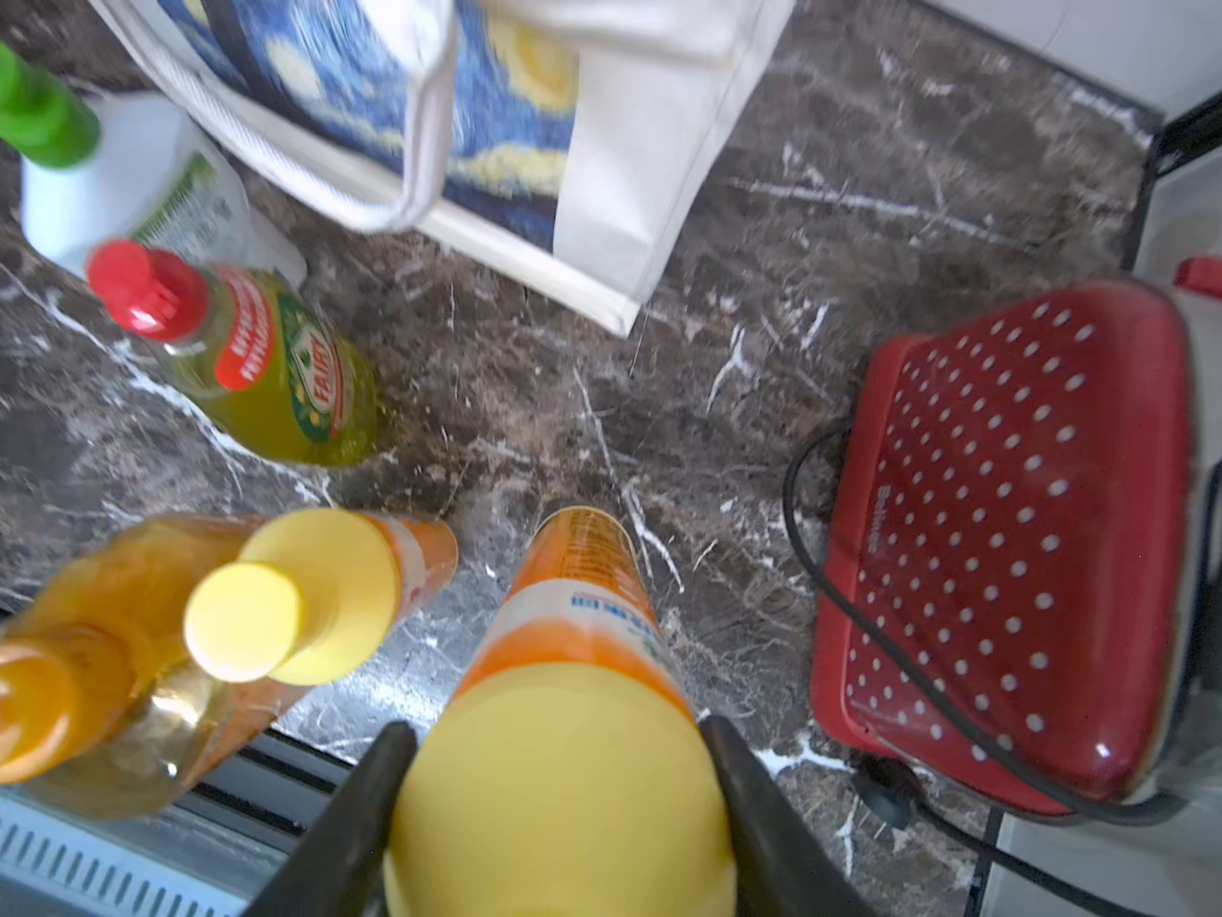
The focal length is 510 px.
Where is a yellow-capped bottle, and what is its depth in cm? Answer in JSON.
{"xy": [292, 613], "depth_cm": 12.9}
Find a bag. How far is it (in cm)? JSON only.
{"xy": [547, 116], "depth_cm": 23.1}
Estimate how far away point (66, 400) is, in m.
0.36
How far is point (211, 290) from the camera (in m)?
0.20
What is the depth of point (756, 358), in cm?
40.1
